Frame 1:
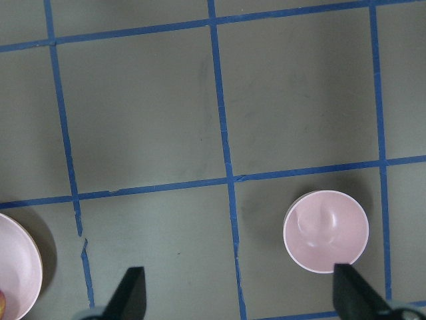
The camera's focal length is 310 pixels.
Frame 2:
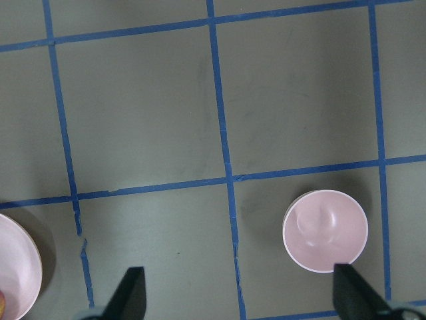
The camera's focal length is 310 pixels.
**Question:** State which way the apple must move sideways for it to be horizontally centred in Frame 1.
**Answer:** Right.

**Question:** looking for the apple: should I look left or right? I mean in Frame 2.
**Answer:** Left.

